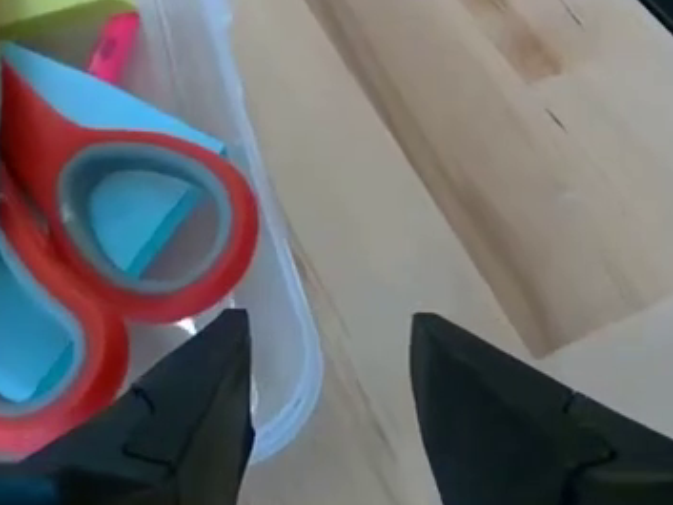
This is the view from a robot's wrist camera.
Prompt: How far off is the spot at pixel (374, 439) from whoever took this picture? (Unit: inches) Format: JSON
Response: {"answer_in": 5.6}

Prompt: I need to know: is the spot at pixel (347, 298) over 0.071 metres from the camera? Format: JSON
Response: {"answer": true}

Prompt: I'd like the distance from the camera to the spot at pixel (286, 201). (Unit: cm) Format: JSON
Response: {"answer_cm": 16.5}

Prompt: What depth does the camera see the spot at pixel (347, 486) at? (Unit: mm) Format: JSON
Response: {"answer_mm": 137}

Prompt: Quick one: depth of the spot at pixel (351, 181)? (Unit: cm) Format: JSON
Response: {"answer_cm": 16.8}

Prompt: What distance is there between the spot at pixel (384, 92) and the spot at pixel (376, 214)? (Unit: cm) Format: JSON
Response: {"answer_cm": 4.0}

